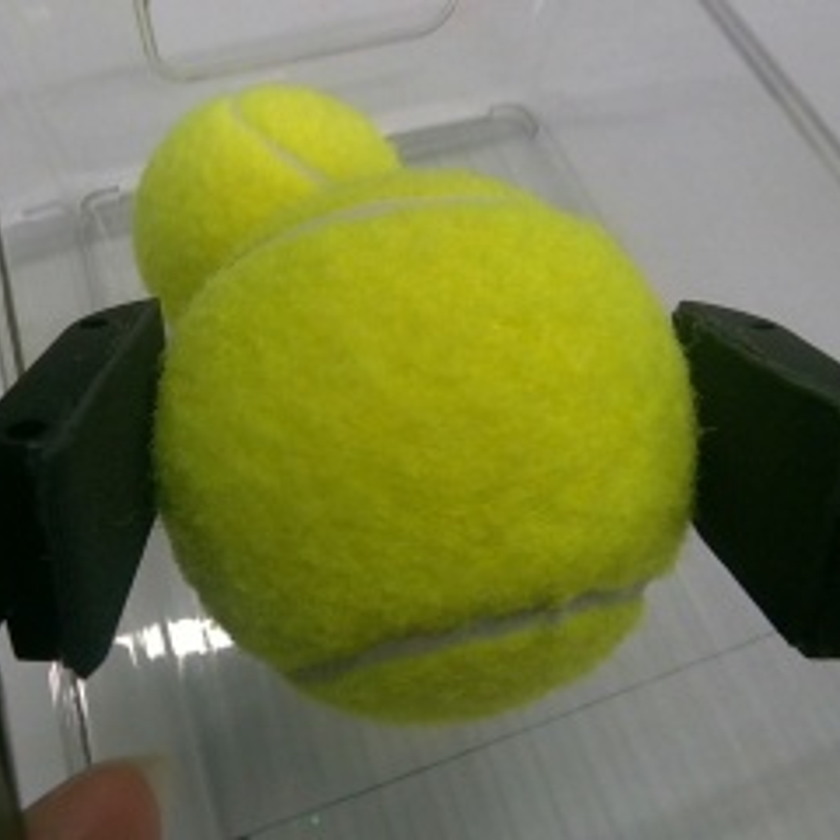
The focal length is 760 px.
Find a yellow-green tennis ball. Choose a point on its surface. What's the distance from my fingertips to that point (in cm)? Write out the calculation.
Where the fingertips would meet: pixel (400, 386), depth ≈ 10.8 cm
Yellow-green tennis ball: pixel (425, 432), depth ≈ 8.0 cm
Ahead = object depth − fingertip depth = 8.0 − 10.8 = -2.8 cm
Right of the fingertips ≈ 0.1 cm
Down from the fingertips ≈ 0.6 cm
Total distance = √(ahead² + right² + down²) = √((-2.8)² + 0.1² + 0.6²) = 2.9 cm
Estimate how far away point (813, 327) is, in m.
0.22
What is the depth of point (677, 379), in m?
0.09
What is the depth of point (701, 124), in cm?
25.4
